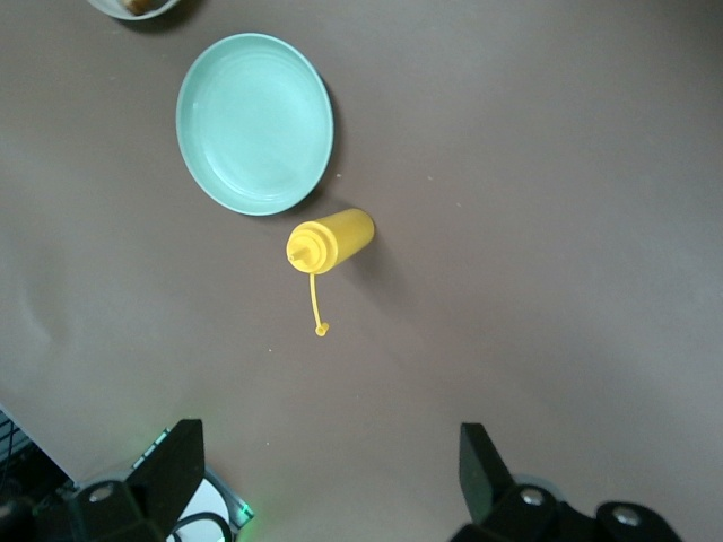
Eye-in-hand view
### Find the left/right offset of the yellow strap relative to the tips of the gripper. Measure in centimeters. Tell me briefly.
About 3.6 cm to the left, I think.

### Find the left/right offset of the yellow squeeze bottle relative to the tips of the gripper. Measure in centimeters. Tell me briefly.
About 2.5 cm to the left, I think.

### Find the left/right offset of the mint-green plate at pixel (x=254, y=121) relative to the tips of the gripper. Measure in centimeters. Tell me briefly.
About 11.5 cm to the left, I think.

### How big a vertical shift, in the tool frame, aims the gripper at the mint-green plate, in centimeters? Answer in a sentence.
Offset is 19.7 cm up.

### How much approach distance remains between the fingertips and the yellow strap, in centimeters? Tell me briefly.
35.5 cm forward.

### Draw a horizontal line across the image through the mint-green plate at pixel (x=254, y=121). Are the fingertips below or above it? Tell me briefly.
In the image, the fingertips are below the mint-green plate at pixel (x=254, y=121).

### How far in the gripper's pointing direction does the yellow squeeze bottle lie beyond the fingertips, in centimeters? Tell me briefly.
Roughly 21.7 cm.

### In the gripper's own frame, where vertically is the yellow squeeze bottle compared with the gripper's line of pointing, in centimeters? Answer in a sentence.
Go 6.0 cm up.

